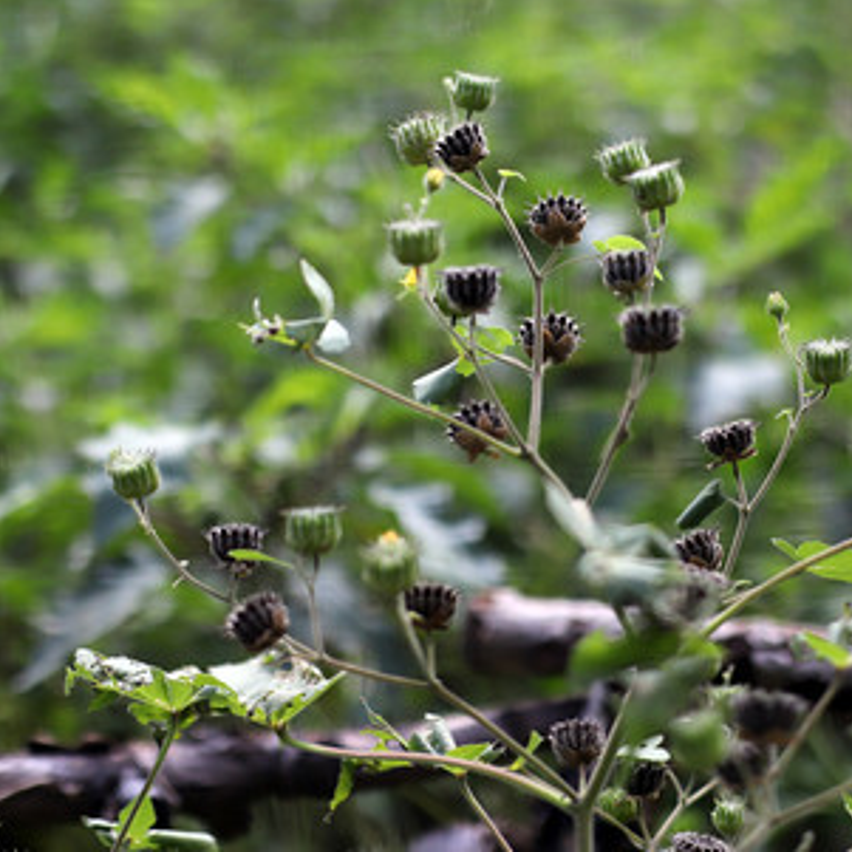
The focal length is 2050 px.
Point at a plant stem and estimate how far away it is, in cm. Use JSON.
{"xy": [437, 762], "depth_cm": 72.2}
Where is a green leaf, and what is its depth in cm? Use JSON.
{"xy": [833, 564], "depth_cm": 73.5}
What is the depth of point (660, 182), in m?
0.722
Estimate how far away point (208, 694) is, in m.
0.726
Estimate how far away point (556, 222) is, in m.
0.749
